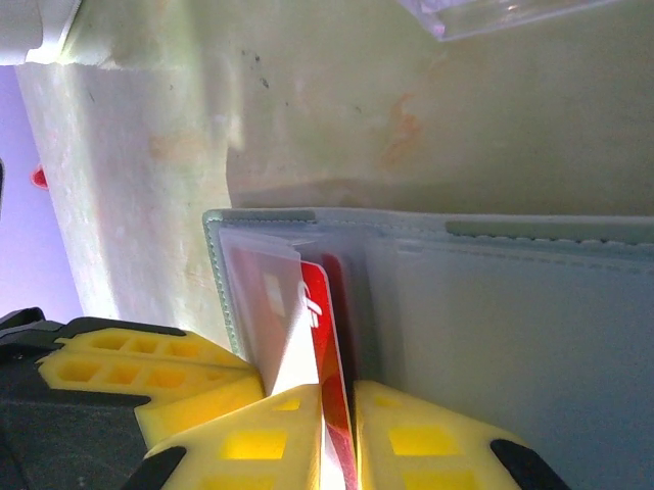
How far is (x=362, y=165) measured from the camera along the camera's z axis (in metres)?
0.09

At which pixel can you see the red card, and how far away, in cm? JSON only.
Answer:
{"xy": [325, 337], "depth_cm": 8.5}

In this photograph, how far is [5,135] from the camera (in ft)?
1.68

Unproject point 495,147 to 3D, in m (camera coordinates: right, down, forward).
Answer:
(0.028, -0.017, 0.068)

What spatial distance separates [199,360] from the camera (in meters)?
0.13

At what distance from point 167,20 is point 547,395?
0.17m

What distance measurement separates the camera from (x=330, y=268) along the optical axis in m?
0.10

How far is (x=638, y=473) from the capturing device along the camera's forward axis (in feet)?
0.20

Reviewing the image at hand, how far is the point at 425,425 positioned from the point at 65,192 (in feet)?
1.45

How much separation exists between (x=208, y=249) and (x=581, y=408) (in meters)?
0.14

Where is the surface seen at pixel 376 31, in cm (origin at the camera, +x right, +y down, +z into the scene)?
(0.9, -4.3, 8.0)

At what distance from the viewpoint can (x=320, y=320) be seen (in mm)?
85

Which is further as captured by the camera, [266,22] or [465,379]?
[266,22]

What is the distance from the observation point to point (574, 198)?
2.38 inches

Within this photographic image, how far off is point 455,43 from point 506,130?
0.70 inches

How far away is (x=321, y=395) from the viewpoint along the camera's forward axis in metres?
0.09

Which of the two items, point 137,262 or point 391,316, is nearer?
point 391,316
